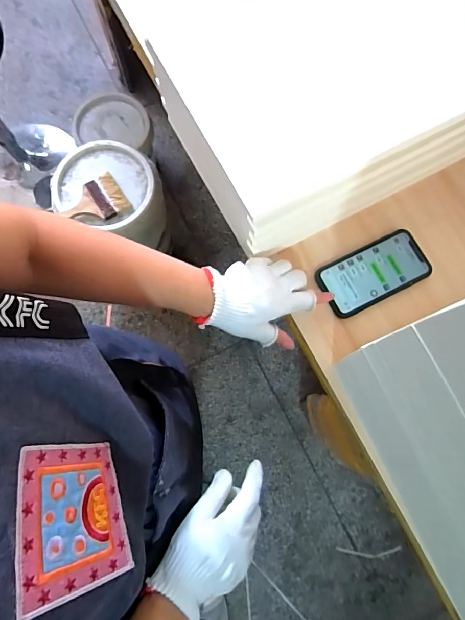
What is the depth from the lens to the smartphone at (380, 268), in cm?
54.0
